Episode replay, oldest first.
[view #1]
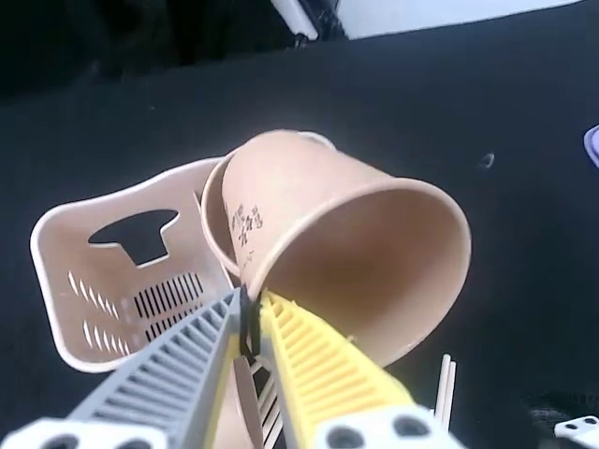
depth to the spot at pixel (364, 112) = 46.1 cm
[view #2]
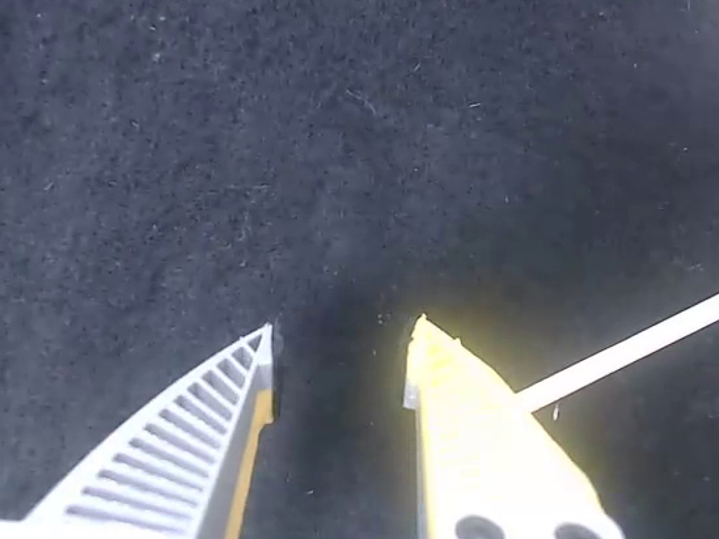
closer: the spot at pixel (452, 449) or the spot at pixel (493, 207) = the spot at pixel (452, 449)
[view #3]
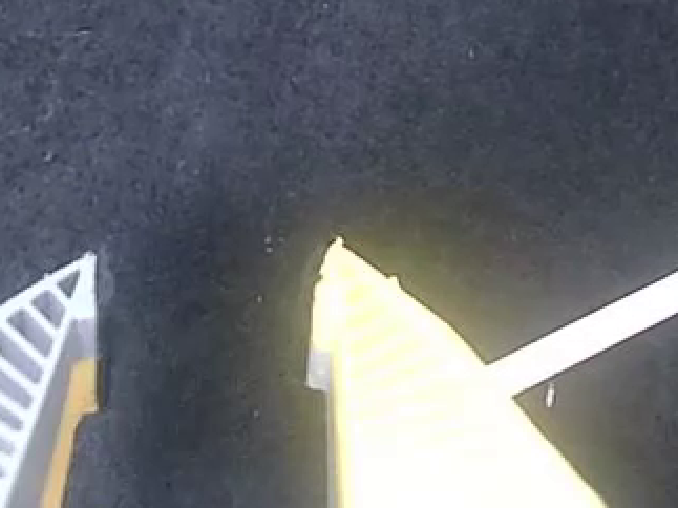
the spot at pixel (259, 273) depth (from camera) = 15.2 cm
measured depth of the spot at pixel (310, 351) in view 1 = 9.8 cm
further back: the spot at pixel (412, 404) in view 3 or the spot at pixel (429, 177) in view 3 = the spot at pixel (429, 177) in view 3
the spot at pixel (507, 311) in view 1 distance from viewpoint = 38.7 cm
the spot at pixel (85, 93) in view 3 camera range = 14.5 cm
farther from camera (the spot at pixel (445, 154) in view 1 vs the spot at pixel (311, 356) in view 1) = the spot at pixel (445, 154) in view 1
